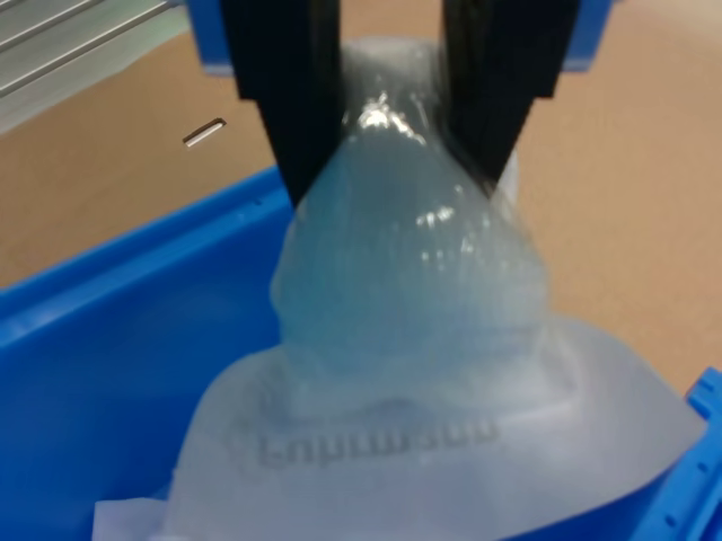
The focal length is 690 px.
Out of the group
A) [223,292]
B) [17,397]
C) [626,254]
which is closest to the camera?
[17,397]

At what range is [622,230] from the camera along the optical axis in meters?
0.366

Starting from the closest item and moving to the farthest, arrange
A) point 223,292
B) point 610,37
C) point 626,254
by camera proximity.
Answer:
1. point 223,292
2. point 626,254
3. point 610,37

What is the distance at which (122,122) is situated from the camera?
40.7 centimetres

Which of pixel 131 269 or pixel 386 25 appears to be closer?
pixel 131 269

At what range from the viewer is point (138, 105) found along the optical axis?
16.36 inches

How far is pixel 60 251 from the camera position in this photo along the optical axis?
1.161ft

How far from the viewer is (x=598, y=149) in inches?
15.76

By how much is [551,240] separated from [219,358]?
198 mm

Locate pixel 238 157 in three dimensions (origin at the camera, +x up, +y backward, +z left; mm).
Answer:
(63, -393, 71)

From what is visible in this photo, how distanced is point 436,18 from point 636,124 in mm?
150

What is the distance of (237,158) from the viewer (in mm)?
393

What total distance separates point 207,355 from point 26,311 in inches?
2.59

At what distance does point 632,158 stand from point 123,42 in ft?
1.057

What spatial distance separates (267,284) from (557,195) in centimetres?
21.0

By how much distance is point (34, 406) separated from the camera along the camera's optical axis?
189 mm

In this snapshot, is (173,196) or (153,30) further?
(153,30)

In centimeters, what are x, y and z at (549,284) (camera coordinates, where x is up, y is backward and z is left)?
(-0.7, -32.6, -8.7)

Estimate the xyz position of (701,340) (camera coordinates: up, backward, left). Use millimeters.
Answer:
(-34, -329, -157)

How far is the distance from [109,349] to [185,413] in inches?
2.15

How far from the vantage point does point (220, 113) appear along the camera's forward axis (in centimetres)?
41.4

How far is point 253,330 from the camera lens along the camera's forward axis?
0.238m

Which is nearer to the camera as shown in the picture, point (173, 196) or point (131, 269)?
point (131, 269)
